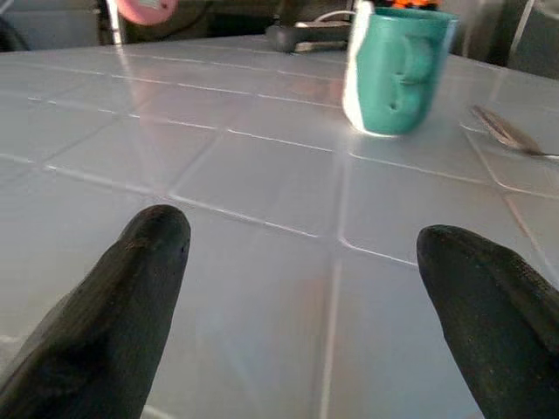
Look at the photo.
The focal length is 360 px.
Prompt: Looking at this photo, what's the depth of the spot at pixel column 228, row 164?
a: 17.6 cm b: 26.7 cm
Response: b

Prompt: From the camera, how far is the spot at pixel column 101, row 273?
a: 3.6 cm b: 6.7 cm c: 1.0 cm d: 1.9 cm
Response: b

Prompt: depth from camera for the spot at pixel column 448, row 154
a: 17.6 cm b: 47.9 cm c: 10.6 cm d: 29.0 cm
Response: d

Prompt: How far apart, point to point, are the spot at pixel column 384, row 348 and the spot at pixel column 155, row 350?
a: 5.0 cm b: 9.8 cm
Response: b

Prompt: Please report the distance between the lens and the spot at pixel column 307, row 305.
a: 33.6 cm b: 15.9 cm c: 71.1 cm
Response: b

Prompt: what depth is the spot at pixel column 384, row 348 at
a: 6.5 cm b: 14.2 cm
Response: b

